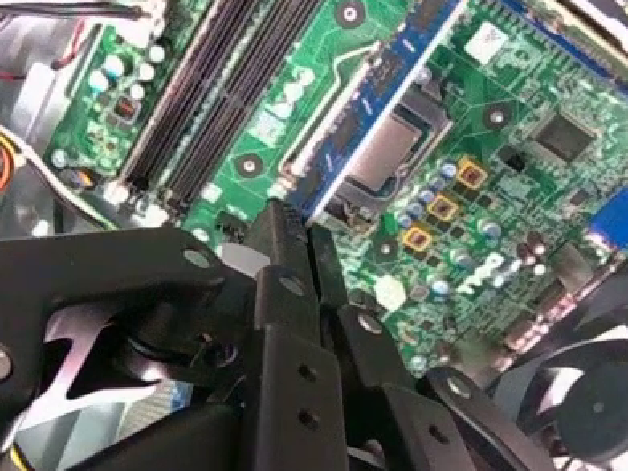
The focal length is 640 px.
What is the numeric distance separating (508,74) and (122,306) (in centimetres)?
21.8

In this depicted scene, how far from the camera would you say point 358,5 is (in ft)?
0.842

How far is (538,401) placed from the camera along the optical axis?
0.858 ft

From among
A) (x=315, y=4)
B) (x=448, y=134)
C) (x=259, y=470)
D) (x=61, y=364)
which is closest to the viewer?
(x=259, y=470)

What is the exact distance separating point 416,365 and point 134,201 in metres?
0.168

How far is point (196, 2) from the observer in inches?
9.97

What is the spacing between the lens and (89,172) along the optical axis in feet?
0.920

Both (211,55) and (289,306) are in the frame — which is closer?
(289,306)

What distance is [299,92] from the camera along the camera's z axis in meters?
0.270

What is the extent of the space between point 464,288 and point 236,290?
0.215 meters

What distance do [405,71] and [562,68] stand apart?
127 mm

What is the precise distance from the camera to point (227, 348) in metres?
0.109

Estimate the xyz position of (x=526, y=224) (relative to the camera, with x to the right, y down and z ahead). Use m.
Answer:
(0.096, -0.005, 0.303)

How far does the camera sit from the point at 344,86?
0.270m

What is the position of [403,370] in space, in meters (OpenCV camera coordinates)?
(0.017, 0.025, 0.120)

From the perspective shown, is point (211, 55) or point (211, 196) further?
point (211, 196)

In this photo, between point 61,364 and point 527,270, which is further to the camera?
point 527,270

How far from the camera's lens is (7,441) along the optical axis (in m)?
0.069

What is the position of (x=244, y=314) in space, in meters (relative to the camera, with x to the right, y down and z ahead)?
(-0.013, 0.015, 0.118)

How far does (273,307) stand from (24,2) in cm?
15.2

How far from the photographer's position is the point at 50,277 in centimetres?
8.8

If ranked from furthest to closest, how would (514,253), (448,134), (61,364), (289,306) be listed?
(514,253), (448,134), (289,306), (61,364)
